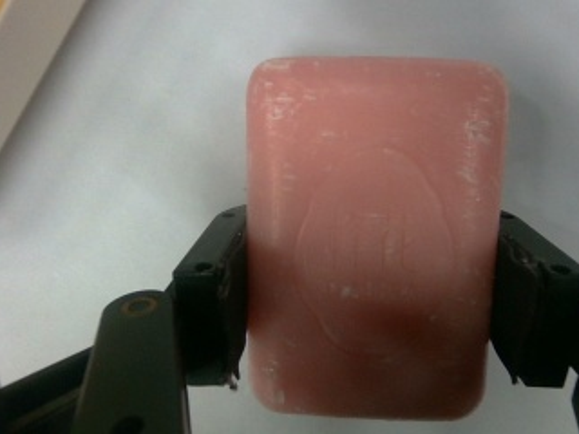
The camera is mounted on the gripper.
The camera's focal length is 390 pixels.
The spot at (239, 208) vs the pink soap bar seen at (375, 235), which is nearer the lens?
the pink soap bar seen at (375, 235)
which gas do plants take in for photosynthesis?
Carbon dioxide
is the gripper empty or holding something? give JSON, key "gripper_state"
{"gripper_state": "holding something"}
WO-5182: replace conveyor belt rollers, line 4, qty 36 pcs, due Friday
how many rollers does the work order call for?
The work order calls for 36 pcs.
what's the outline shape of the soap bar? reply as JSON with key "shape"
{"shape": "rounded rectangle"}
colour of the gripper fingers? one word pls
Black
